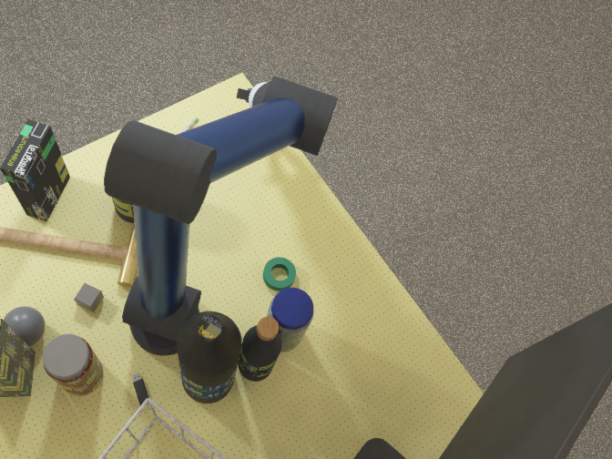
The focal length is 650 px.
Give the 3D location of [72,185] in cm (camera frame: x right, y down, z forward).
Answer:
(-43.4, -8.2, 118.3)

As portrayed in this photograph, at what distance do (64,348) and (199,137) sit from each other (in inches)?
15.94

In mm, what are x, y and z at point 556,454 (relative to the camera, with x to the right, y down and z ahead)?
(226, 203, 591)

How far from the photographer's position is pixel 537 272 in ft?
6.913

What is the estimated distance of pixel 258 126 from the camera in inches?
32.25

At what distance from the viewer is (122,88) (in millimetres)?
2164

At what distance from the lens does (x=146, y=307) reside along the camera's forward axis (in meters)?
0.961

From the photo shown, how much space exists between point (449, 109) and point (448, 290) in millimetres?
685

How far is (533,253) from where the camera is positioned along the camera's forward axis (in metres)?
2.134

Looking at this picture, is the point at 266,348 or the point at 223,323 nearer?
the point at 223,323

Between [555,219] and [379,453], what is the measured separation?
55.36 inches

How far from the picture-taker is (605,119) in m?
2.408

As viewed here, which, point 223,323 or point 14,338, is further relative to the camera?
point 14,338

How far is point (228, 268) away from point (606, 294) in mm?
1462

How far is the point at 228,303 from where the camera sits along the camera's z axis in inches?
44.69

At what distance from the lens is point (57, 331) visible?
1.072 metres

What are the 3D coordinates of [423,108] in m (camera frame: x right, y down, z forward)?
(0.418, -0.429, 2.311)

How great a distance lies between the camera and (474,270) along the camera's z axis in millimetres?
2078

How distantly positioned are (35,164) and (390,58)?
1634 millimetres

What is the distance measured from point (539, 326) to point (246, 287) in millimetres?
1225
